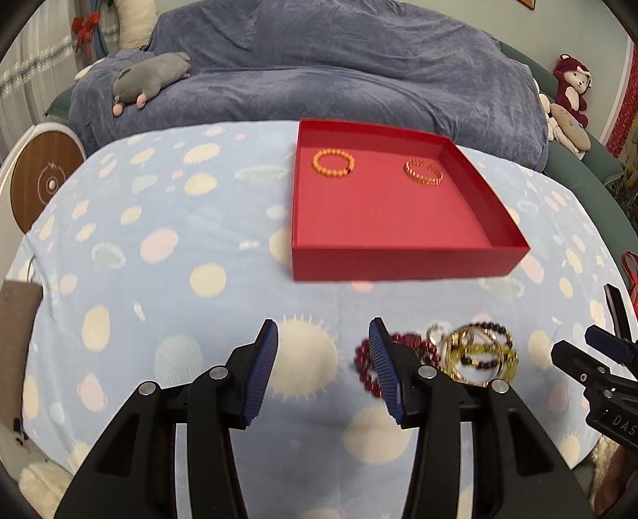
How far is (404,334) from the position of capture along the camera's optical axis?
183mm

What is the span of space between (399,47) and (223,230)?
124.5cm

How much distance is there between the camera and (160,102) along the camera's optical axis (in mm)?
689

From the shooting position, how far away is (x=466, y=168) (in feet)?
0.985

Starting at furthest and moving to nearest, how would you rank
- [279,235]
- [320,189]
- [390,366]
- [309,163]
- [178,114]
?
[178,114], [309,163], [320,189], [279,235], [390,366]

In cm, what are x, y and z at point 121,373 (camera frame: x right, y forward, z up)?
(-16.6, 14.7, -9.6)

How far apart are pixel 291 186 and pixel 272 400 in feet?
0.769

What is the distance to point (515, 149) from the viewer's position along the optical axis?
78.0 centimetres

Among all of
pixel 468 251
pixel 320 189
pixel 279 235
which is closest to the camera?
pixel 468 251

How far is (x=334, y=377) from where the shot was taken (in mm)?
169

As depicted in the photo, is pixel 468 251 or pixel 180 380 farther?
pixel 468 251

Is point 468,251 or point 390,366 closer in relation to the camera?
point 390,366

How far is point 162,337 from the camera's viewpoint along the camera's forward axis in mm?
174

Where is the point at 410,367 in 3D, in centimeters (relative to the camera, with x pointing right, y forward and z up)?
(3.3, 8.1, -3.9)

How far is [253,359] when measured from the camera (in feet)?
0.286

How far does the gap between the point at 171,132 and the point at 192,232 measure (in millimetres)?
328

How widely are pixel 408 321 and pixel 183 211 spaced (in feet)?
0.870

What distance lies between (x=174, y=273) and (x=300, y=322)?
12.9cm

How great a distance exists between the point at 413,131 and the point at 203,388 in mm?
399

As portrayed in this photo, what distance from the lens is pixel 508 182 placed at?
372 mm

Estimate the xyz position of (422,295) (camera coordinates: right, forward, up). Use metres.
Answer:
(0.093, 0.215, -0.033)

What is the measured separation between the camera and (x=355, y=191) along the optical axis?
0.980 feet

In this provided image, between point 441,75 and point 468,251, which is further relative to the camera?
point 441,75
